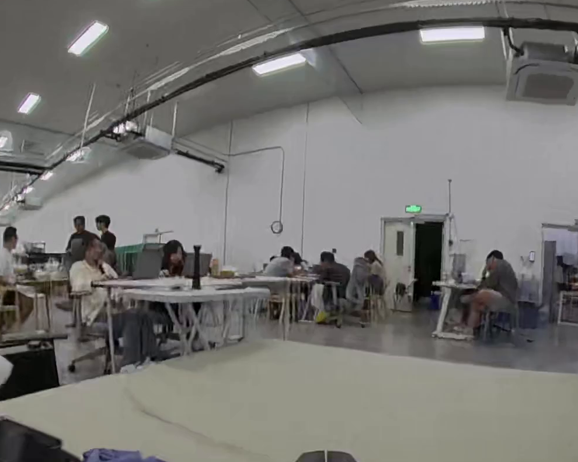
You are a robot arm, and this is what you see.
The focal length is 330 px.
Question: Tell me the distance from the viewpoint to the spot at pixel (572, 364). A rough figure will do. Reply in plain English.
Answer: I'd estimate 8 ft.

Question: In this photo, does the spot at pixel (390, 123) lie less than 30 ft from the point the shot was taken from? Answer yes or no.
Answer: yes

Question: So how far away from us is the spot at pixel (571, 81) in this picture? A rough figure will do. Reply in plain English.
Answer: About 9 ft from the camera.

Question: The spot at pixel (358, 105) is further than the spot at pixel (525, 157) by how much? A rough figure will do. Reply in plain English.
Answer: Roughly 6 ft.

Question: Need the farther of the spot at pixel (548, 76) and the spot at pixel (501, 322) from the camera. Reply in plain English.
Answer: The spot at pixel (501, 322) is the farther one.

